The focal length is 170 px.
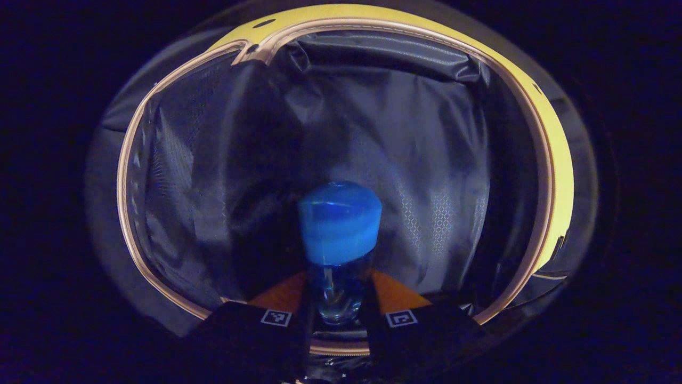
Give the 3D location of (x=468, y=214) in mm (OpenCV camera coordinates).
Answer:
(131, 22, 147)

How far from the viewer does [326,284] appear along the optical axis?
0.09 metres

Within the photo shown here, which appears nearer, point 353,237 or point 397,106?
point 353,237

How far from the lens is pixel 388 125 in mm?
137

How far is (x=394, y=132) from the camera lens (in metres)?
0.14

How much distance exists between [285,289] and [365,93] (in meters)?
0.19

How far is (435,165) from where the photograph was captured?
14.2 cm

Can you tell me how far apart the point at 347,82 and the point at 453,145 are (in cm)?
12.5

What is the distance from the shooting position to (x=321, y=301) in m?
0.09

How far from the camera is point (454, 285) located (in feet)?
0.49

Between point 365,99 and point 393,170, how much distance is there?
79 millimetres

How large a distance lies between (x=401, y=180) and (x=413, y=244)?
0.224 ft

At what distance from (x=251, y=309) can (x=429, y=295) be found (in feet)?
0.60

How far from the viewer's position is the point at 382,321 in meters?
0.06

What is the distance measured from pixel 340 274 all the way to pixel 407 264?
0.290 ft

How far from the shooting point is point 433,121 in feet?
0.45

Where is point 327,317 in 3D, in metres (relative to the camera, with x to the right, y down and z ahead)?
(-0.011, 0.090, 0.085)

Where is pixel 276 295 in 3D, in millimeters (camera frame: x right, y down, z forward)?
(-42, 70, 84)

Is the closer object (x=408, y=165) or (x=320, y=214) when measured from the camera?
(x=320, y=214)

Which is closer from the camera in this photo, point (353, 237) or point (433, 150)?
point (353, 237)

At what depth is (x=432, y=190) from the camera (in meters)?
0.14
